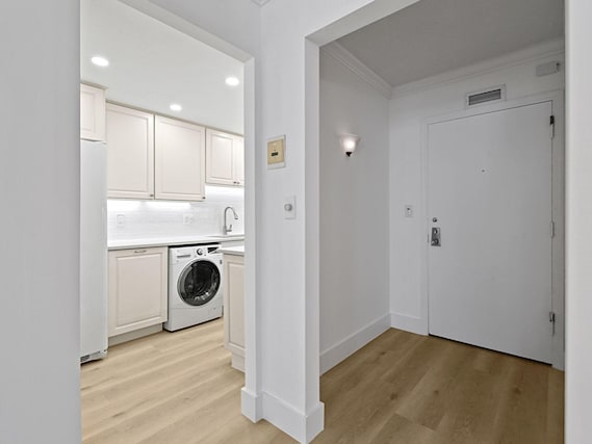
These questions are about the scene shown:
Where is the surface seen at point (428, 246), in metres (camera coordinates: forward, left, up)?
(2.92, -1.33, -0.25)

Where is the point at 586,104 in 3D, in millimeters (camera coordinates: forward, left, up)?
(849, -854, 346)

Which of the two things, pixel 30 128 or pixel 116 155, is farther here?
pixel 116 155

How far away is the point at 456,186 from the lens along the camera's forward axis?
2744mm

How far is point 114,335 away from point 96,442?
140 cm

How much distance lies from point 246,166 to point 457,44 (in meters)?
1.97

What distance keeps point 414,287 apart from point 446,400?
124 cm

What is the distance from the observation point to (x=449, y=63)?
259 cm

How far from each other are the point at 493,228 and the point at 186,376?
283 centimetres

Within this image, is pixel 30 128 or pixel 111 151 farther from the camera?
pixel 111 151

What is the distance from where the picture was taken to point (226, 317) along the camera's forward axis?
7.93 feet

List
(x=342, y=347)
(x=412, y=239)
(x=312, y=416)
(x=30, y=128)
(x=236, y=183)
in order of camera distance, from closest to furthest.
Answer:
(x=30, y=128)
(x=312, y=416)
(x=342, y=347)
(x=412, y=239)
(x=236, y=183)

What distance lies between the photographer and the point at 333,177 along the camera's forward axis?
2.39 metres

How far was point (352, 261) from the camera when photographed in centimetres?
260

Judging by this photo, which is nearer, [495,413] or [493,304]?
[495,413]

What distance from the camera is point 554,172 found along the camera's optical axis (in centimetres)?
226

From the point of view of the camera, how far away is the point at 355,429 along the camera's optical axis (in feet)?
5.39

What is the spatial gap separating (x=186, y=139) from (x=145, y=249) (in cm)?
151

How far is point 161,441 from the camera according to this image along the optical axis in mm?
1579

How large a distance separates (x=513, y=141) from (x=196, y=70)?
272cm

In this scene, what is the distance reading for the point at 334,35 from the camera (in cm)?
158

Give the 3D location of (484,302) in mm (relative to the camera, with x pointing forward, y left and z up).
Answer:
(2613, -1698, -721)

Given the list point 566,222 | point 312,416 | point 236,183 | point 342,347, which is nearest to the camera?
point 566,222
